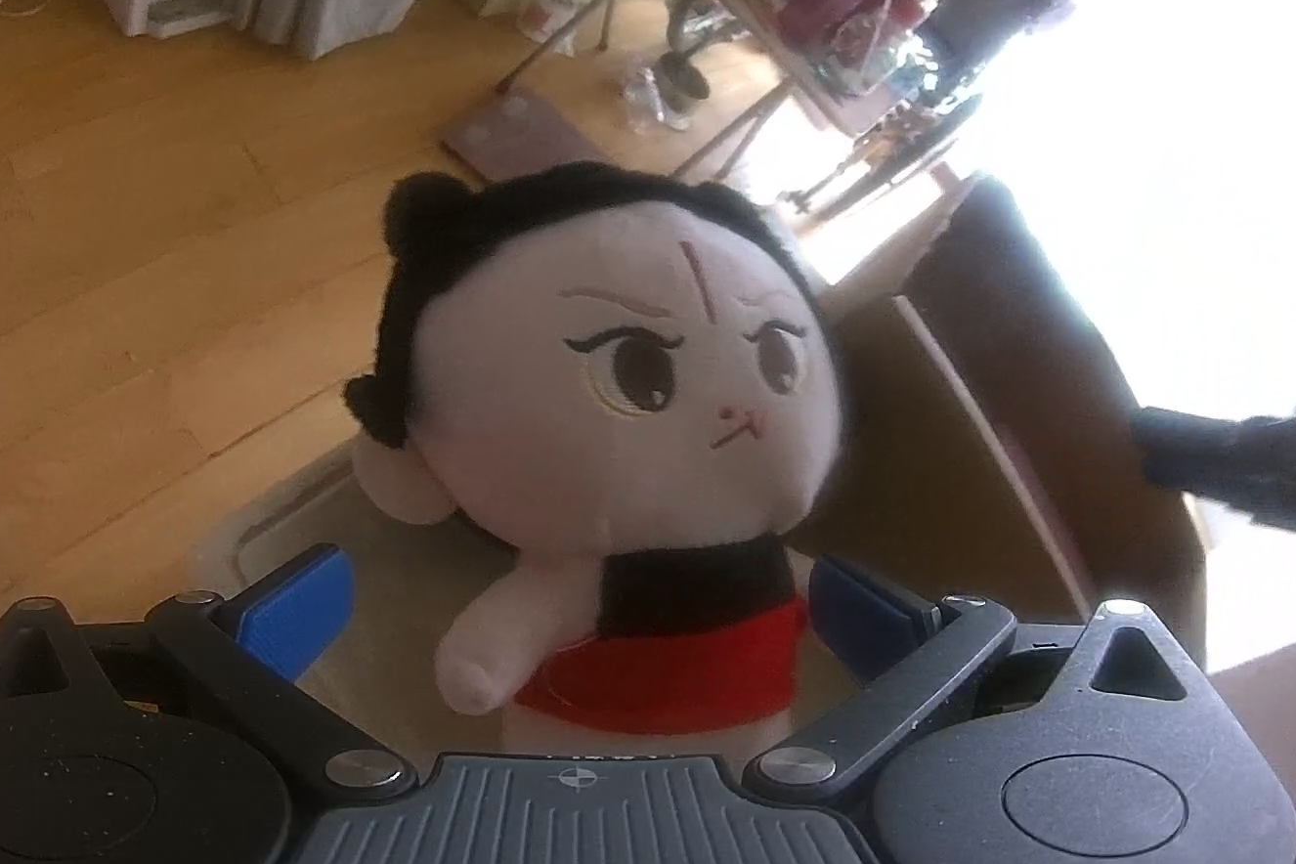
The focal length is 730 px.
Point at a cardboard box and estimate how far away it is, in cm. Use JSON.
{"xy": [988, 470], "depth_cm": 23.0}
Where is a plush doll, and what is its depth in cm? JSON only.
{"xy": [603, 372], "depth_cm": 18.1}
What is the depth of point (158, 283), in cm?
67.0
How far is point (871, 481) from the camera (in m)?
0.265
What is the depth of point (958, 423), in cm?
23.0
